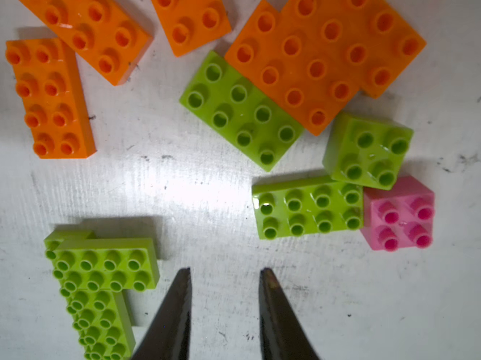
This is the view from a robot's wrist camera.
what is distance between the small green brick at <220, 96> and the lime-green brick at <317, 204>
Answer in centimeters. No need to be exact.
The actual distance between the small green brick at <220, 96> and the lime-green brick at <317, 204> is close to 8 cm.

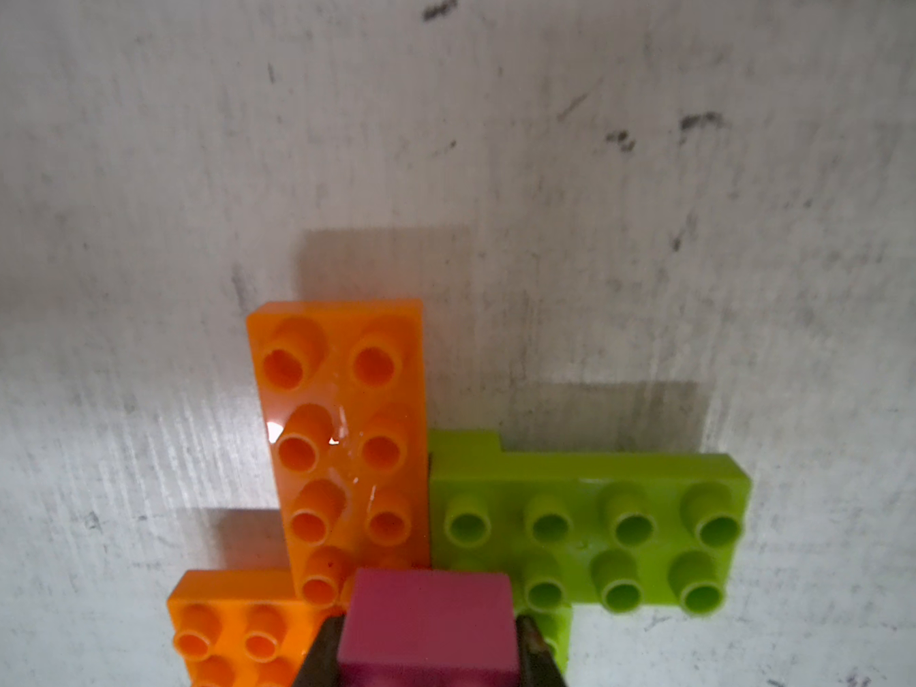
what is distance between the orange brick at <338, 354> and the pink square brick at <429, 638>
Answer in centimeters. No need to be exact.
The actual distance between the orange brick at <338, 354> and the pink square brick at <429, 638> is close to 5 cm.

